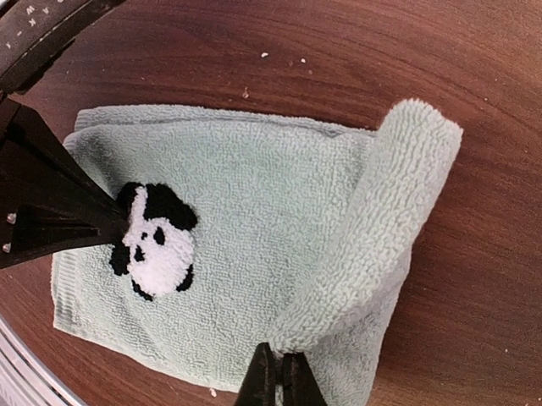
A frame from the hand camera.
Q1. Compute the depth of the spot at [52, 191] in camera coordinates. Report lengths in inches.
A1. Approx. 3.5 in.

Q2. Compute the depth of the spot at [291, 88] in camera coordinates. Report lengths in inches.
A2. Approx. 5.4 in.

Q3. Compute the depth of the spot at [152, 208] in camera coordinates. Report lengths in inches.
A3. Approx. 5.2 in.

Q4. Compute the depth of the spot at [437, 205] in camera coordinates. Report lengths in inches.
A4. Approx. 4.8 in.

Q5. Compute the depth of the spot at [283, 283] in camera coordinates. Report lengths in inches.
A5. Approx. 4.7 in.

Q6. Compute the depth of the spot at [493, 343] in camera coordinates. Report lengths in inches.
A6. Approx. 4.4 in.

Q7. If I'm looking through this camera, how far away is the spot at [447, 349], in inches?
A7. Approx. 4.6 in.

